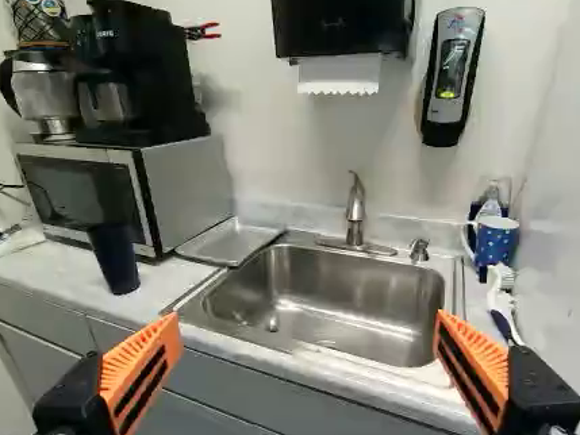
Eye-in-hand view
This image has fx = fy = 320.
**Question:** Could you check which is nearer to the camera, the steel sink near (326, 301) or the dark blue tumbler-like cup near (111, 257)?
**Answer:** the dark blue tumbler-like cup

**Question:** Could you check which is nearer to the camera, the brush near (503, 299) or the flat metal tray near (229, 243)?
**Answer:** the brush

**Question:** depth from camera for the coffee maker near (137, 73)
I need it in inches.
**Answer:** ~31.8 in

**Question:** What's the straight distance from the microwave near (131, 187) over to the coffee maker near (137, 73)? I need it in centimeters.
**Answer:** ~29.1 cm

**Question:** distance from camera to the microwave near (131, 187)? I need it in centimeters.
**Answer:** ~79.0 cm

